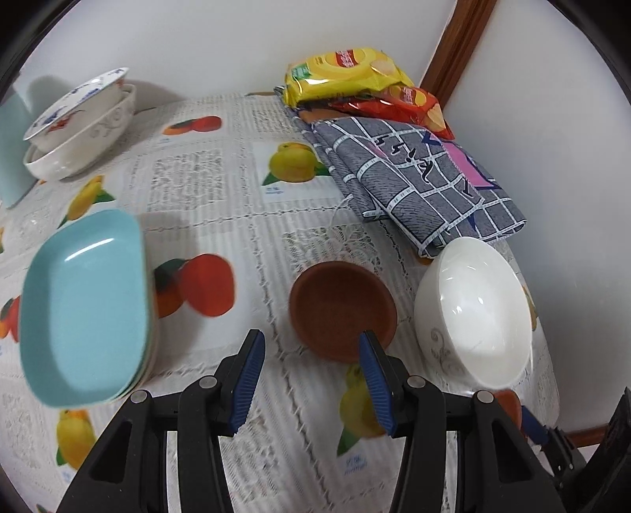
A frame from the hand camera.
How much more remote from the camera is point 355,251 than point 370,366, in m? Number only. 0.110
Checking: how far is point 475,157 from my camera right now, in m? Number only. 0.392
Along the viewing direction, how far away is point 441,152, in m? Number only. 0.256
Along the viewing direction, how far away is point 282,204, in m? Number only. 0.217
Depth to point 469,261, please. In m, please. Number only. 0.176
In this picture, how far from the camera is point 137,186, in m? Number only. 0.190
